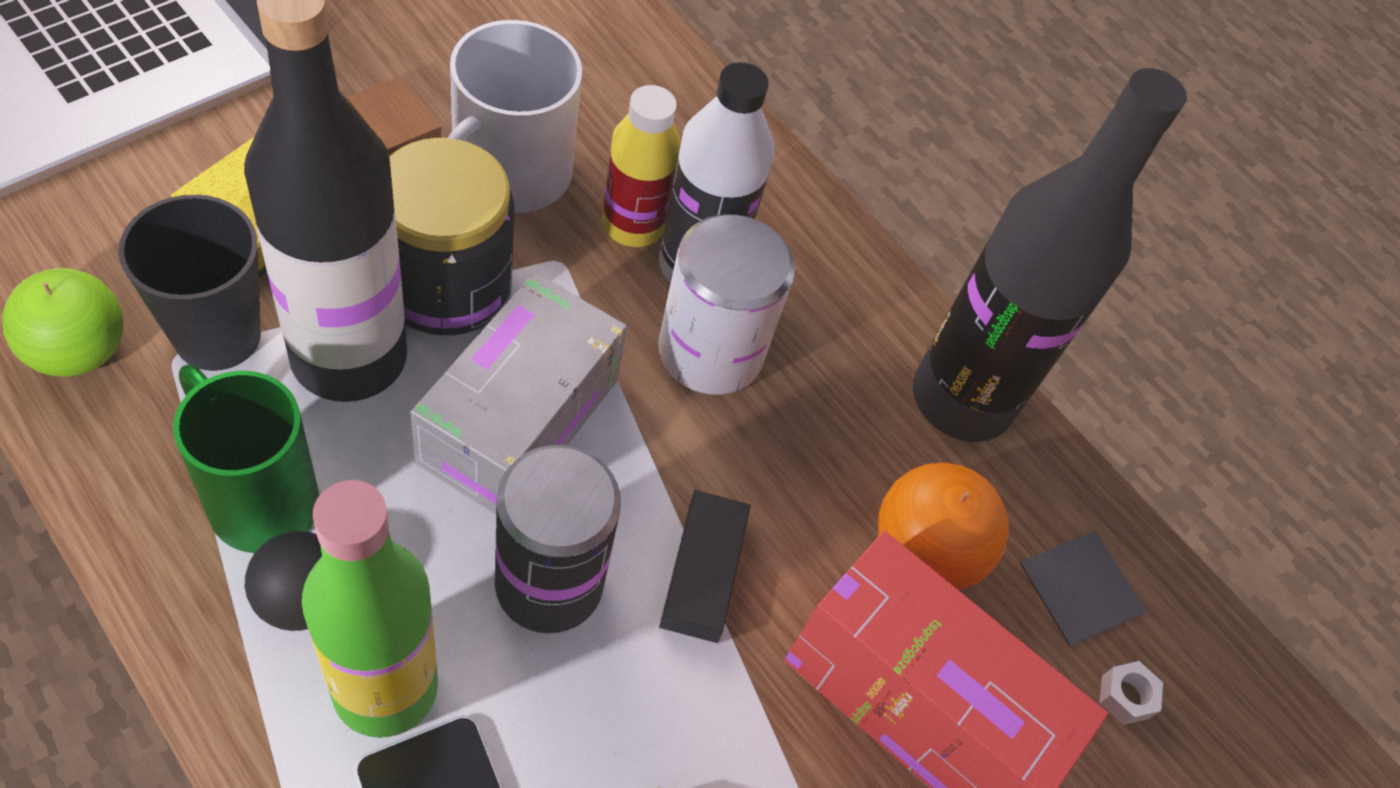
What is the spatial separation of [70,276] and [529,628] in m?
0.352

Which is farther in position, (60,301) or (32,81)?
(32,81)

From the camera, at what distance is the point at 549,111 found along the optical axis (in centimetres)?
83.9

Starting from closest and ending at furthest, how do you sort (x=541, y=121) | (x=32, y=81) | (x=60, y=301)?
1. (x=60, y=301)
2. (x=541, y=121)
3. (x=32, y=81)

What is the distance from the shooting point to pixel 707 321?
789mm

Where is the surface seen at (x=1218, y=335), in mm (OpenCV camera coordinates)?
(895, -101, 2187)

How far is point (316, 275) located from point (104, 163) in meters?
0.293

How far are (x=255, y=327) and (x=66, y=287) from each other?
4.33 inches

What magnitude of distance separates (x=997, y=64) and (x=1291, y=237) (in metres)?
0.633

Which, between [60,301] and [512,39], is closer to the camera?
[60,301]

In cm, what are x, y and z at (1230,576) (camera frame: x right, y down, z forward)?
(81.4, 28.0, 194.3)

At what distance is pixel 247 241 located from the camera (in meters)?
0.776

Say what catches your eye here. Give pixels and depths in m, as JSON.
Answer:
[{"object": "block", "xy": [395, 114], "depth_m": 0.920}, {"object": "mug", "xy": [241, 439], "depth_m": 0.760}]

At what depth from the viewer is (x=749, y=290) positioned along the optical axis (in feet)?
2.544

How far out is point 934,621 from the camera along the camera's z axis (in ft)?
2.293

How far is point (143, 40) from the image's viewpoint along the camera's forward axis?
0.933 m

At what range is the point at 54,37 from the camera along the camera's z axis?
0.922m

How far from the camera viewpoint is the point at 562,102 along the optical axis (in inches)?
33.22
